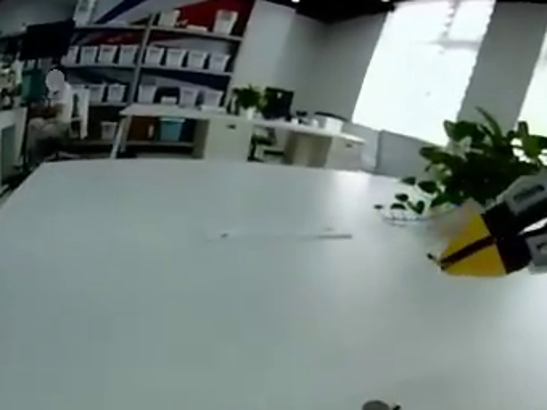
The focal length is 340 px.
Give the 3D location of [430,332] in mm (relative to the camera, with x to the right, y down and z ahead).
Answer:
(191, 157, 367)

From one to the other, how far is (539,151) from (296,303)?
0.734 metres

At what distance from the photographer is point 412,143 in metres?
1.702

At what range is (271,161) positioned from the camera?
4.463m

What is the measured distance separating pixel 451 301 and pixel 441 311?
0.041 metres

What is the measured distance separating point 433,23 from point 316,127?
72.54 inches

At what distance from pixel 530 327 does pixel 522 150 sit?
1.777ft

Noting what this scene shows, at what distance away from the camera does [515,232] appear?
203 mm

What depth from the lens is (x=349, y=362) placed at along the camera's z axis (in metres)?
0.305

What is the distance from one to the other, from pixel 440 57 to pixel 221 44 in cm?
326.7

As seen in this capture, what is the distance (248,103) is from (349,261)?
3.005 meters

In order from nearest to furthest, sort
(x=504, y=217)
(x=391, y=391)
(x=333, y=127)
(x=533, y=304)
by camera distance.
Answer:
1. (x=504, y=217)
2. (x=391, y=391)
3. (x=533, y=304)
4. (x=333, y=127)

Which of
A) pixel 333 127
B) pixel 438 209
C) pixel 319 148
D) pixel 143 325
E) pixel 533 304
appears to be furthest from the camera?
pixel 333 127

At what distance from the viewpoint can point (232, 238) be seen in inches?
21.95

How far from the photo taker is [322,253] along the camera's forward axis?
1.811 feet

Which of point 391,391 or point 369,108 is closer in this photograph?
point 391,391

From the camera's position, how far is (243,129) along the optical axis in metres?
2.952

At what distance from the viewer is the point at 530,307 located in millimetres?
457

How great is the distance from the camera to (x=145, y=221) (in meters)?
0.577

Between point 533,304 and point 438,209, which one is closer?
point 533,304

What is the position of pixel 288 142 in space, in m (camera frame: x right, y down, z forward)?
(0.160, -0.773, 4.208)

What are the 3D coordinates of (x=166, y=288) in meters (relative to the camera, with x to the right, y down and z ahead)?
(-0.135, 0.092, 0.395)

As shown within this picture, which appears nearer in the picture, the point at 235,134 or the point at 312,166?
the point at 235,134
